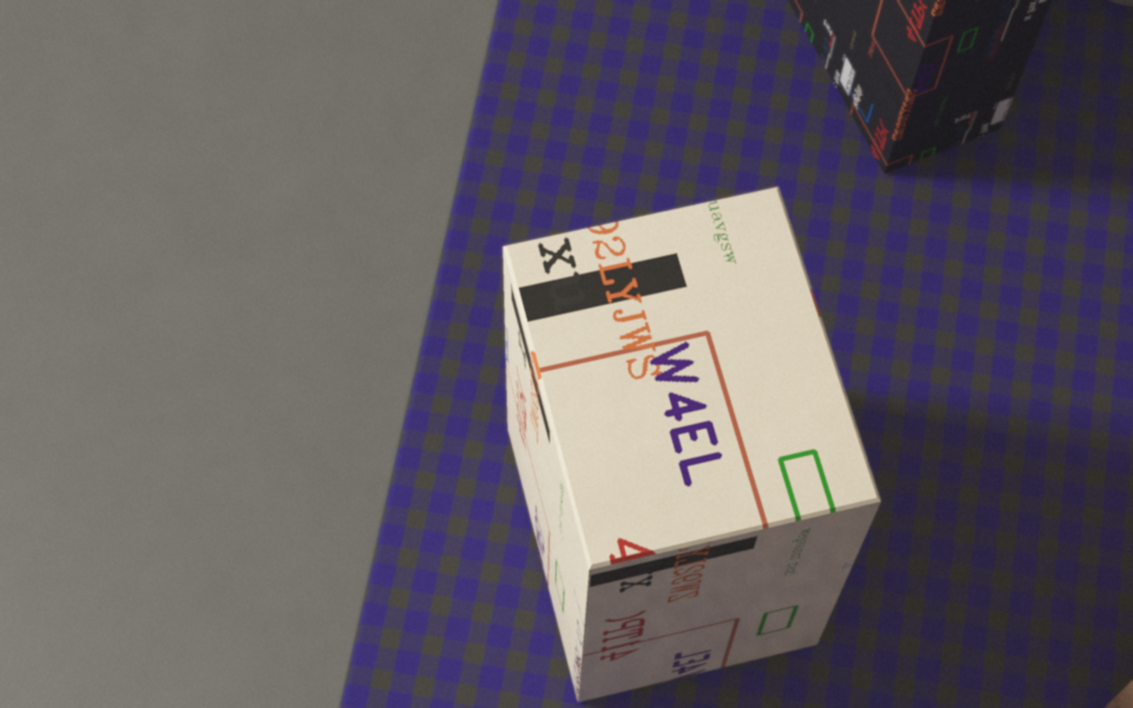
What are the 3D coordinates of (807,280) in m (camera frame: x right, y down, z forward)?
(0.054, -0.016, 0.481)

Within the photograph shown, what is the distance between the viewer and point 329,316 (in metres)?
1.519

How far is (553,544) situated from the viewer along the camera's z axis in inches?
20.67

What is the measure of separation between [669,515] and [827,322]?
0.522 feet

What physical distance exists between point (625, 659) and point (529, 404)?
0.237ft

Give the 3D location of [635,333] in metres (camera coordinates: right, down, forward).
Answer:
(0.015, -0.005, 0.475)

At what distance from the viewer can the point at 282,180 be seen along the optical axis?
1562 mm

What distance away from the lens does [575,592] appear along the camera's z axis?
1.624 ft

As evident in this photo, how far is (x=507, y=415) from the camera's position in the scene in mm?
590

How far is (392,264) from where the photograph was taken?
153.6 centimetres

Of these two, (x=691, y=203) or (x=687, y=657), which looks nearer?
(x=687, y=657)

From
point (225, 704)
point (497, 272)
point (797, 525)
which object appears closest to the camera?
point (797, 525)

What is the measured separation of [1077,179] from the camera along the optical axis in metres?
0.622

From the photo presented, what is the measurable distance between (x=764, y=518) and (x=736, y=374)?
0.034 meters

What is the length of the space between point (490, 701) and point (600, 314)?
5.15 inches

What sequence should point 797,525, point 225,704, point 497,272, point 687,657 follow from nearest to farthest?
1. point 797,525
2. point 687,657
3. point 497,272
4. point 225,704

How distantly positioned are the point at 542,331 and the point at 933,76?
0.161 m

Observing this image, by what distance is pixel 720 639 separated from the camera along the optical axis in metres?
0.534

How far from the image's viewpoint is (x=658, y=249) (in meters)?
0.483

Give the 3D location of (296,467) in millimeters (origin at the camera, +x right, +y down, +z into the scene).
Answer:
(-186, 78, 1473)

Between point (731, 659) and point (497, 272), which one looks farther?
point (497, 272)

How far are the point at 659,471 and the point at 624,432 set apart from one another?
0.039 ft

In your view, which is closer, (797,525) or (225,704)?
(797,525)
